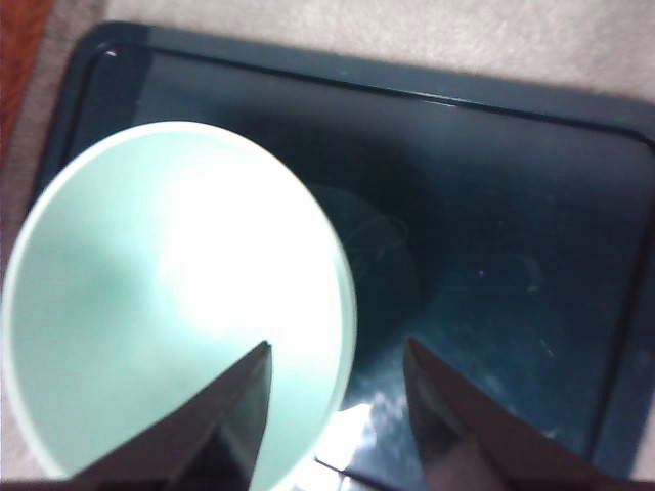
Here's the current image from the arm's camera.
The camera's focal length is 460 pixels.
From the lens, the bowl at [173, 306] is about 19.6 centimeters away.
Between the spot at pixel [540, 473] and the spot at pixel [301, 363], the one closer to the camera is the spot at pixel [540, 473].
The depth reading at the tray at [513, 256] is 16.1 centimeters.
